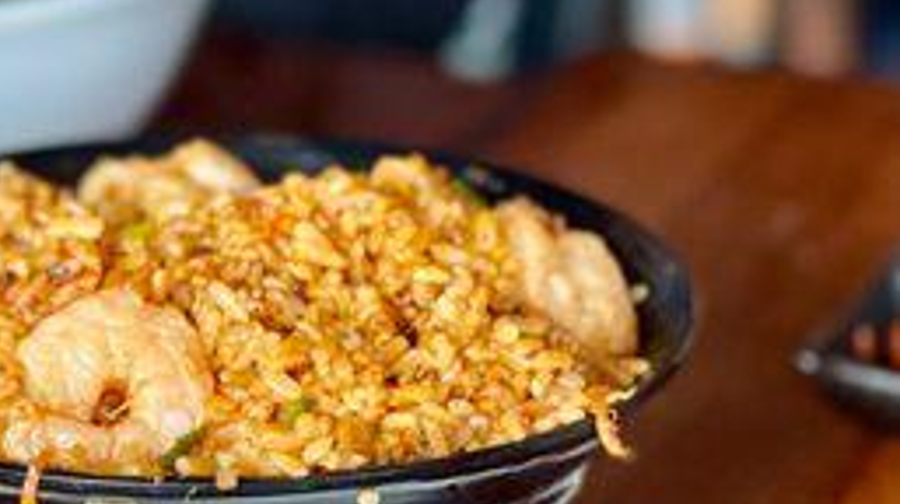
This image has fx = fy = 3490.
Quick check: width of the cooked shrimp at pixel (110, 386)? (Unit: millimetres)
31 millimeters, roughly.
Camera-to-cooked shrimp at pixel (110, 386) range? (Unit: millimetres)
It's about 603 millimeters away.
